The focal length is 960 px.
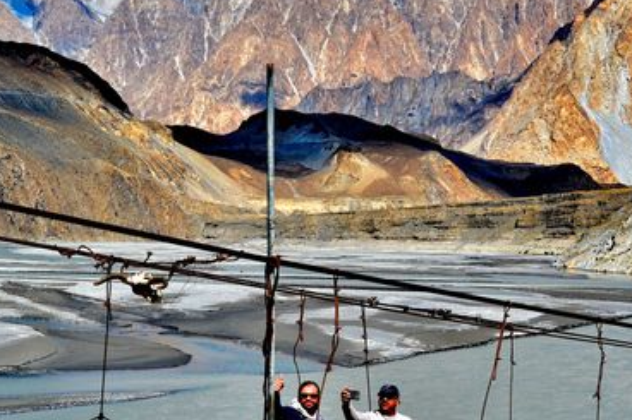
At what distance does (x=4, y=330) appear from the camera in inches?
1267

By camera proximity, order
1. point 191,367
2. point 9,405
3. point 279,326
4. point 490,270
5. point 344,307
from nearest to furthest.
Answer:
point 9,405
point 191,367
point 279,326
point 344,307
point 490,270

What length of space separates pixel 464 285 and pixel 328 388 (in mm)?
31750

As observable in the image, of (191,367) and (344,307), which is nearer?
(191,367)

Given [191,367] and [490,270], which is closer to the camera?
[191,367]

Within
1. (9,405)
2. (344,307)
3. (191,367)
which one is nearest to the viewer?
(9,405)

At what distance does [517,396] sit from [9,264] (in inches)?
1932

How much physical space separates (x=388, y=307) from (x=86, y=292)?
39.0m

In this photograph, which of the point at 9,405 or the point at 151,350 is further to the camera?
the point at 151,350

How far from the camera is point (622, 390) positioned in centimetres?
2464

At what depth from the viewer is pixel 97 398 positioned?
2196cm

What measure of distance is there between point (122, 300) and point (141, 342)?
45.5 ft

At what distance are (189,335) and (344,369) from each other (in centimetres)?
857

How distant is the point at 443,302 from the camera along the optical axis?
1778 inches

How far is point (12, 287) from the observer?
154ft

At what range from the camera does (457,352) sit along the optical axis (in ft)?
103

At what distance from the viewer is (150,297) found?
8726 millimetres

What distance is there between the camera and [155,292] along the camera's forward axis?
8.71 meters

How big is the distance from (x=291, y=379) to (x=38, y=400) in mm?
6583

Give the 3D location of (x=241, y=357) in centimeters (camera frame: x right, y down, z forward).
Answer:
(-231, 456, 2941)

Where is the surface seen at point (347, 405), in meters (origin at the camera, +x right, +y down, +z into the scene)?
(0.28, 1.77, 8.60)

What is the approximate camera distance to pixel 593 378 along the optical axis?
86.2 ft

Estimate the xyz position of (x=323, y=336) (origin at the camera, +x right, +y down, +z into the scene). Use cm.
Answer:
(27, 453, 3404)
